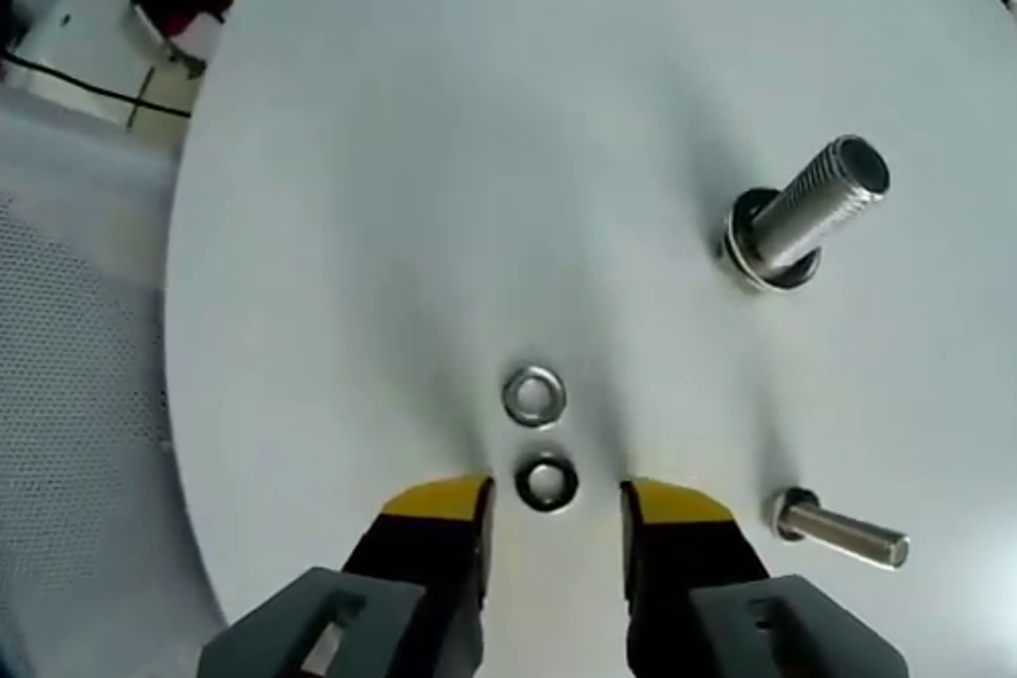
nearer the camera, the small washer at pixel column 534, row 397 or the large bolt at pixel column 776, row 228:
the large bolt
